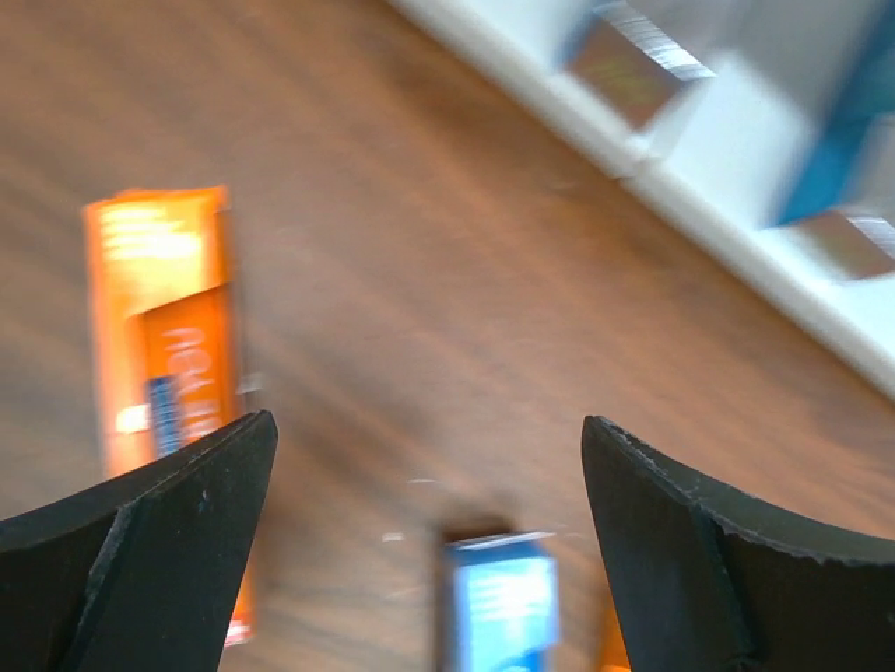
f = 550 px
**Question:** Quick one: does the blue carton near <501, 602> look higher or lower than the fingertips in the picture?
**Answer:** Lower

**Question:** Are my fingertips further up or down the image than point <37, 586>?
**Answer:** Up

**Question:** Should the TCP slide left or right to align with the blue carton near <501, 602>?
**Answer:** Right

